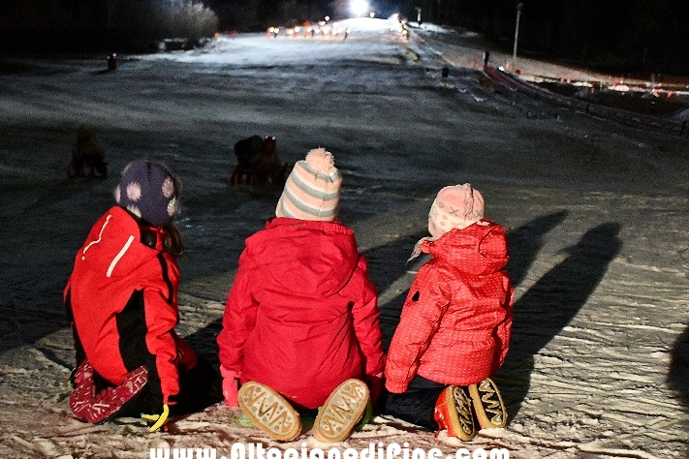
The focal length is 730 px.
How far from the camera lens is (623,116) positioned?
18345 millimetres

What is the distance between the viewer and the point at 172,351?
3.21 meters

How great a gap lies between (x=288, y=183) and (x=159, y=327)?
846 millimetres

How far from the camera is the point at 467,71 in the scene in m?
30.7

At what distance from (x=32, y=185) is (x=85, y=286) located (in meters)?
6.60

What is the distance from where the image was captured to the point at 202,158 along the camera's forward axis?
38.4ft

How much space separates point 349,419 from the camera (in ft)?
10.5

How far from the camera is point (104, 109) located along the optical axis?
55.5 feet

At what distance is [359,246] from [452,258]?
3.87m

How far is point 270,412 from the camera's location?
3154 mm

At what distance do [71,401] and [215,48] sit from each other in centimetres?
3774

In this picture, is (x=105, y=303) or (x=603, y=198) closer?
(x=105, y=303)

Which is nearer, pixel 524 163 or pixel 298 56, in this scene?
pixel 524 163

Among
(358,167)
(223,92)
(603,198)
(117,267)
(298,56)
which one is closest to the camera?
(117,267)

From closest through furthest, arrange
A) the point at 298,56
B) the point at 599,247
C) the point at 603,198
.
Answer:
the point at 599,247 → the point at 603,198 → the point at 298,56

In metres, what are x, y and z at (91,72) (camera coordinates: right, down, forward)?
(-9.15, -5.70, 26.18)

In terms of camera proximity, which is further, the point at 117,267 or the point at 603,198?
the point at 603,198

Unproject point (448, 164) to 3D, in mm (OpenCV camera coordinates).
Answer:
(1767, -1115, 12467)

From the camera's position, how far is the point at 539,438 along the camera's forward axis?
135 inches

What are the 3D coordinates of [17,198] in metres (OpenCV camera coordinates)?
(-3.85, -0.37, 8.52)

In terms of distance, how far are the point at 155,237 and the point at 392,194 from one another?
6645 millimetres

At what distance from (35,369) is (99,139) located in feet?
31.1

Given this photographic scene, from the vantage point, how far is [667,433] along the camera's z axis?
11.5ft
